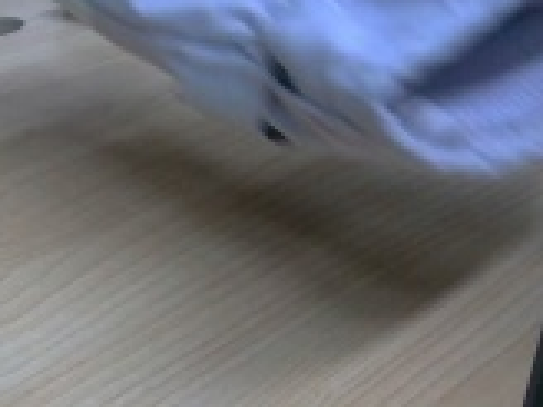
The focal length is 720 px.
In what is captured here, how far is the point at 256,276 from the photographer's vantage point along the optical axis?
8.94 inches

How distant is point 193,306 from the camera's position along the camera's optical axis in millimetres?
213

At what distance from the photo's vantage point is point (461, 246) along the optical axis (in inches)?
9.77

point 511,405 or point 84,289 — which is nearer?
point 511,405

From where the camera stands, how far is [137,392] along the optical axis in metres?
0.179

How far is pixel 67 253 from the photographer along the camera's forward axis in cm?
23.3

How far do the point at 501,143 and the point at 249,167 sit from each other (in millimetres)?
121

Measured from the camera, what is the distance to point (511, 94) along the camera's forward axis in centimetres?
19.3

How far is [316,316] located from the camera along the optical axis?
0.697 ft

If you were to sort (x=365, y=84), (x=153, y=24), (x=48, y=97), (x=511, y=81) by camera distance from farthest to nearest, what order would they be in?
(x=48, y=97) → (x=153, y=24) → (x=511, y=81) → (x=365, y=84)

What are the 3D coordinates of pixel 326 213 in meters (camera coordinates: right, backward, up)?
(0.018, -0.263, -0.004)

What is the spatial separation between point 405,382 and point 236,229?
85 mm

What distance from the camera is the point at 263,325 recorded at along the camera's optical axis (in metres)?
0.207

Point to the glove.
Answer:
[339,4]

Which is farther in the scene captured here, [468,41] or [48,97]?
[48,97]

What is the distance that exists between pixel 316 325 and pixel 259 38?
8.0cm

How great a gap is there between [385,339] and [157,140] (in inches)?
5.84

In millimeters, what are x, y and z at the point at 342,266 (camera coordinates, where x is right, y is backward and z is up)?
(21, -235, -20)
